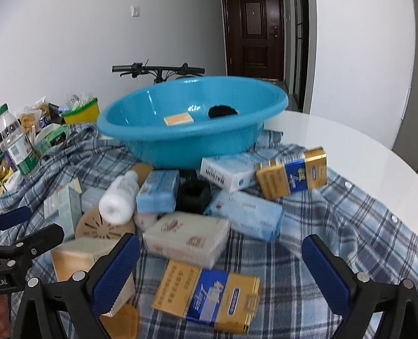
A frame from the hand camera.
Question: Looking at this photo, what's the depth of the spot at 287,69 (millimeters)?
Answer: Along the camera's viewing axis, the spot at 287,69 is 3055 mm out.

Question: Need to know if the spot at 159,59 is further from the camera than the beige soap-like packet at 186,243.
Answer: yes

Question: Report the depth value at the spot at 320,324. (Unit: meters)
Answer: The camera sees the spot at 320,324 at a depth of 0.106 m.

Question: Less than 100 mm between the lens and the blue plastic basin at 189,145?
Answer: no

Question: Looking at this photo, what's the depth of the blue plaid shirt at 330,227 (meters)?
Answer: The camera is separated from the blue plaid shirt at 330,227 by 0.174 m.

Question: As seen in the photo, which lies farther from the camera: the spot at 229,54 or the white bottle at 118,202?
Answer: From the camera's viewpoint, the farther of the spot at 229,54 and the white bottle at 118,202 is the spot at 229,54.

